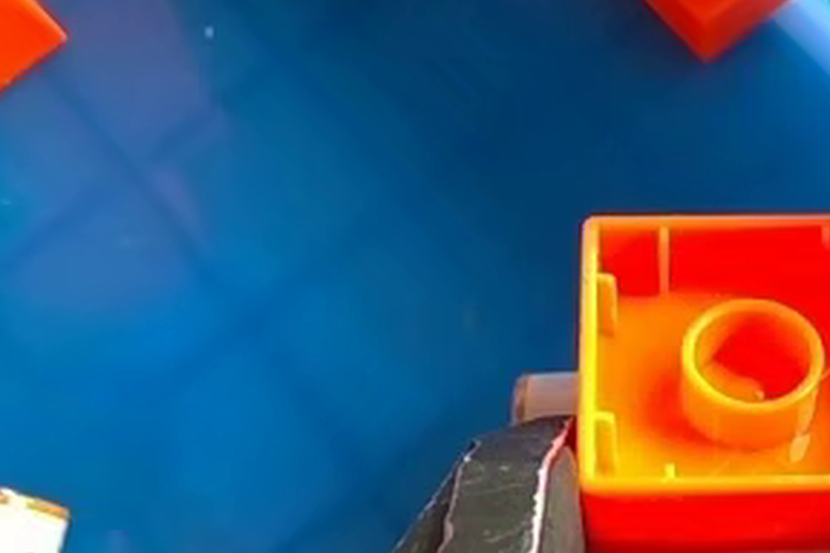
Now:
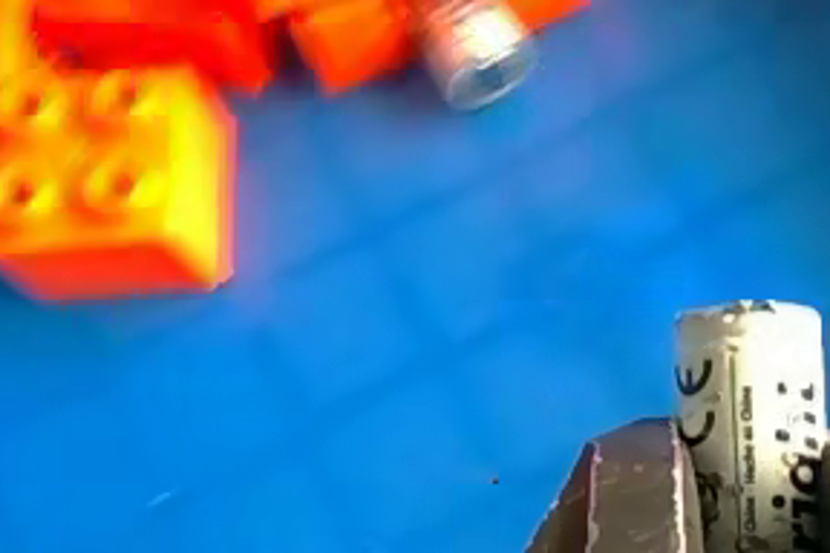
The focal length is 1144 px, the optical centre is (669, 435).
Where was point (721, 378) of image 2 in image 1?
moved
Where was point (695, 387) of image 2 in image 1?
moved
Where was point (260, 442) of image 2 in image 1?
out of view
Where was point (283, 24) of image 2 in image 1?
out of view
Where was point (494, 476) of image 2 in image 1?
out of view
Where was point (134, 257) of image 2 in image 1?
out of view
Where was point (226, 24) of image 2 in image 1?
out of view
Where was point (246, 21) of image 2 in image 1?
out of view
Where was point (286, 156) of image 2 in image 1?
out of view
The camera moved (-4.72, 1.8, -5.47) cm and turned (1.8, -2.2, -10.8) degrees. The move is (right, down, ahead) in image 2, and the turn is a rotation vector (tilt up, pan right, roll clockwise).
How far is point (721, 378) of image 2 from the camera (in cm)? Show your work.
In image 1: it moved, so can't triangulate
Depth ≈ 9.6 cm
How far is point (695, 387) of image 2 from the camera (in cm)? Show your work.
In image 1: it moved, so can't triangulate
Depth ≈ 9.7 cm
